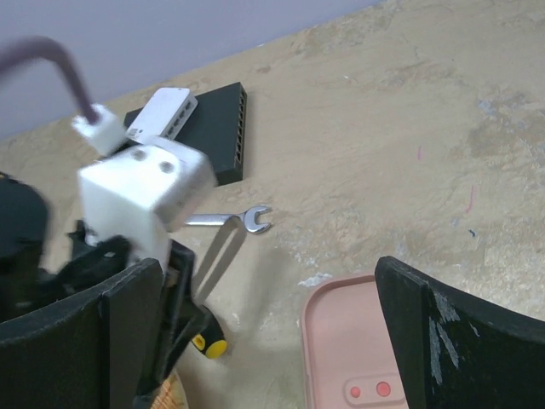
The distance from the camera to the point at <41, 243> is 12 centimeters.
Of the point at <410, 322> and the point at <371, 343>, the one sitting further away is the point at <371, 343>.
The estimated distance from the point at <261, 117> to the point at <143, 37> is 26 centimeters.
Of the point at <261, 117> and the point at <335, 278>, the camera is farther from the point at <261, 117>.
